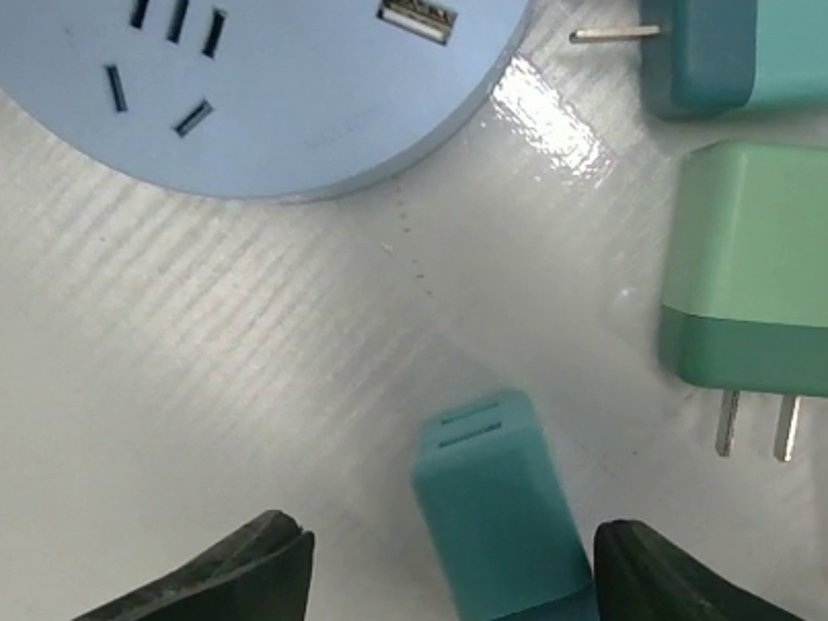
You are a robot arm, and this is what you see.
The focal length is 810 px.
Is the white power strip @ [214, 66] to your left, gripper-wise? yes
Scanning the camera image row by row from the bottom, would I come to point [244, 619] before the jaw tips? Yes.
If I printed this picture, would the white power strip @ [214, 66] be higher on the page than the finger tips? Yes.
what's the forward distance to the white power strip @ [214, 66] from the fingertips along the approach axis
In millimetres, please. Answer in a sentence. Counting only the direction the gripper points, the white power strip @ [214, 66] is ahead of the jaw tips by 49 millimetres.
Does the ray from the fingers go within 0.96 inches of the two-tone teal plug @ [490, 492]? yes
